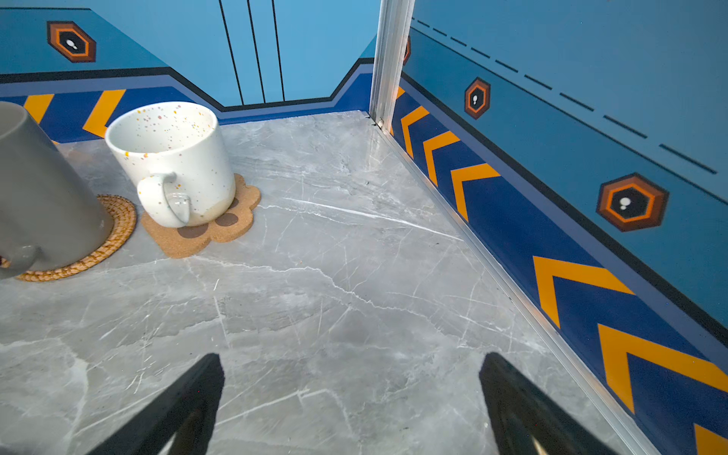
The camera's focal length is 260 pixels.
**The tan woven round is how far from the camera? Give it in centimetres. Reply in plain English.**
Around 29.1 cm.

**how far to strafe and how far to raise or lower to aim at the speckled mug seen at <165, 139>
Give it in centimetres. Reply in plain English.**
The offset is 20.3 cm left and 3.6 cm up.

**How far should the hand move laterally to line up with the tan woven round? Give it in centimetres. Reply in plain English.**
Best guess: 26.2 cm left.

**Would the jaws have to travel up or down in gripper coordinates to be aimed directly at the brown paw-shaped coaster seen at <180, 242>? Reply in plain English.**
To aim directly at the brown paw-shaped coaster seen at <180, 242>, the end effector must shift, in its own frame, down.

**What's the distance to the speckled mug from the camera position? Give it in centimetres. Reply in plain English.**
Close to 27.9 cm.

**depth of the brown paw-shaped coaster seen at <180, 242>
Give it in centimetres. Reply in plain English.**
Looks like 27.0 cm.

